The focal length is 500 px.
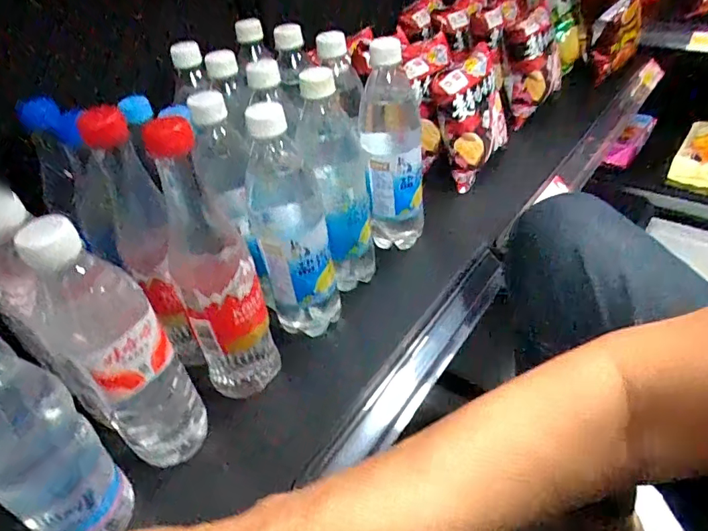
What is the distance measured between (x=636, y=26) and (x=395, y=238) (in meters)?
0.565

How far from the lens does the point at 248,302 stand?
1.346 feet

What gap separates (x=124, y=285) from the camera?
0.324m

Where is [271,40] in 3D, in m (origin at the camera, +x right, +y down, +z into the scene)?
(-0.090, -0.244, 0.541)

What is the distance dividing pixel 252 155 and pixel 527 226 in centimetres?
29.0

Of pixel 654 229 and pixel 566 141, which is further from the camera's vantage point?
pixel 654 229

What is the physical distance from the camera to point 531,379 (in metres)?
0.296

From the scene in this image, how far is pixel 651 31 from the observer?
83.5cm

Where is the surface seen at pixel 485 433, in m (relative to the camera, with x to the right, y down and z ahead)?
(0.074, 0.094, 0.279)

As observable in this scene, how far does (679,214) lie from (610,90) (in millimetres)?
355

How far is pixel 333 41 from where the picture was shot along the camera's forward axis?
0.486 meters

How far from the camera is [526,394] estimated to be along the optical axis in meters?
0.288

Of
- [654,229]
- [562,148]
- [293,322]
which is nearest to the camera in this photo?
[293,322]

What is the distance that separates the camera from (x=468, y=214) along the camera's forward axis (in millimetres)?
717

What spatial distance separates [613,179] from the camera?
1129mm

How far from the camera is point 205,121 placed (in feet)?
1.366

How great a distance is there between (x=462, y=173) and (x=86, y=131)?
1.503 ft

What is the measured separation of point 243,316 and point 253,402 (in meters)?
0.105

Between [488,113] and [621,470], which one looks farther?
[488,113]

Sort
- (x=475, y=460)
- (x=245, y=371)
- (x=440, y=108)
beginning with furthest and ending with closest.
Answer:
(x=440, y=108) → (x=245, y=371) → (x=475, y=460)

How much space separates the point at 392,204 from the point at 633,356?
307 mm

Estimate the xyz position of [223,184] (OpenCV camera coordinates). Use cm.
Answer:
(-11.5, -7.1, 44.0)
